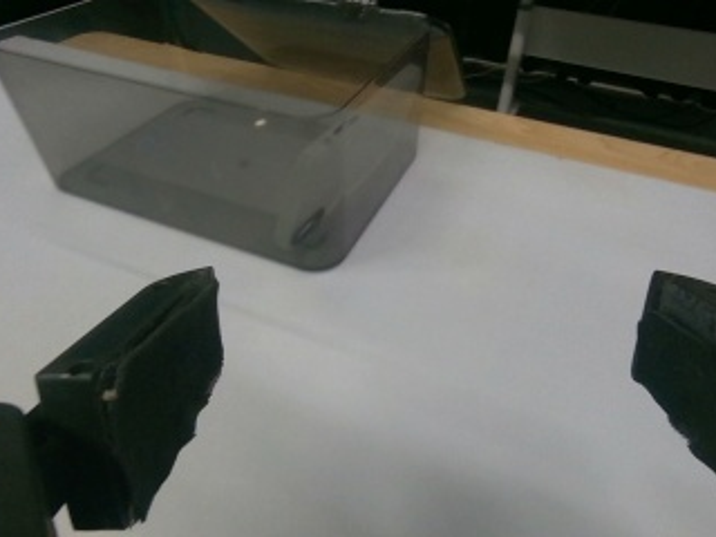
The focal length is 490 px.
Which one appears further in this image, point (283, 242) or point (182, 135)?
point (283, 242)

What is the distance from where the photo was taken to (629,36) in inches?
55.22

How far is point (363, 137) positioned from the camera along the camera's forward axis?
25.7 centimetres

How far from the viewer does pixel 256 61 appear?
1.353 ft

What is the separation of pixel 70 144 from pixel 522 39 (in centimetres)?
153.6

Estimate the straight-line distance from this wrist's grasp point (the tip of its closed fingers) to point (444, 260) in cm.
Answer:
18.8

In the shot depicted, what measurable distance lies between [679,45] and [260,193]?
1.600 m

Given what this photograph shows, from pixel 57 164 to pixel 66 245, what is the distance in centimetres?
5.9

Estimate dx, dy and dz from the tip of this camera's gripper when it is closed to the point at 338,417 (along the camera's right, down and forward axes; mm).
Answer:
(-22, 61, 108)

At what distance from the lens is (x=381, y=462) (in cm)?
20.5

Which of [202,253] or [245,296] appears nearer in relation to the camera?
[245,296]

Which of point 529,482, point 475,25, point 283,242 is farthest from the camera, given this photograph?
point 475,25

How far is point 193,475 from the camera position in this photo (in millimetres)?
202

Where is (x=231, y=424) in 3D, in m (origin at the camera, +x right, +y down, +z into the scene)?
(-0.056, 0.069, 0.218)

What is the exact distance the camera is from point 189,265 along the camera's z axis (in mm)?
291

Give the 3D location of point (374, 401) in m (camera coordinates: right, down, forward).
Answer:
(0.008, 0.062, 0.226)

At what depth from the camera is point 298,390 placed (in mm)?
230

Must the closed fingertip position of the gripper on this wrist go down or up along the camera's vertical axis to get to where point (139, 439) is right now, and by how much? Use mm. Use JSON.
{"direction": "down", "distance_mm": 17}

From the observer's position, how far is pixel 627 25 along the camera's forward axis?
4.543 feet

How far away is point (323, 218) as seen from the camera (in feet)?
0.851

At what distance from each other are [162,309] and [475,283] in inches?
8.93

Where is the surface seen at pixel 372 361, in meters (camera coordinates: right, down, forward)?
(0.008, 0.046, 0.242)

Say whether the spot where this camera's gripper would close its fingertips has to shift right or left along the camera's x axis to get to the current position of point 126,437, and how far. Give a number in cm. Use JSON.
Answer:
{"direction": "left", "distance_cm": 4.3}

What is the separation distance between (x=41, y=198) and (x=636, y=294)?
15.28 inches

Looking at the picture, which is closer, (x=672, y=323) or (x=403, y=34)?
(x=672, y=323)

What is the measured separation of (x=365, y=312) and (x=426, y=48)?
177 millimetres

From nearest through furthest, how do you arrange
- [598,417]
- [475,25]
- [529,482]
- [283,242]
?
[529,482], [598,417], [283,242], [475,25]
